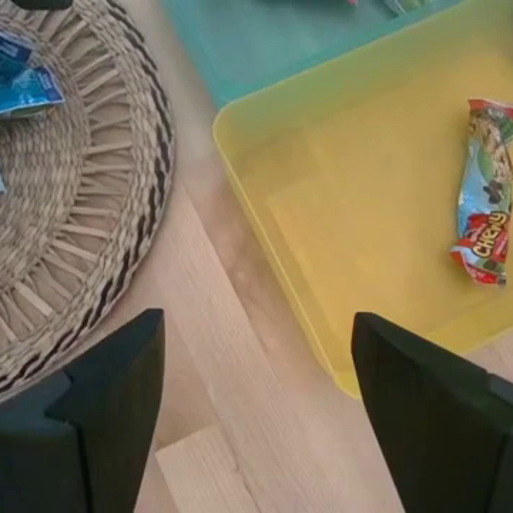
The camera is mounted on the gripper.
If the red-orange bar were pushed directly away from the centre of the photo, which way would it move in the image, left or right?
right

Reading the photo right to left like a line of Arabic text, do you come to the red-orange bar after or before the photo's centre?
before

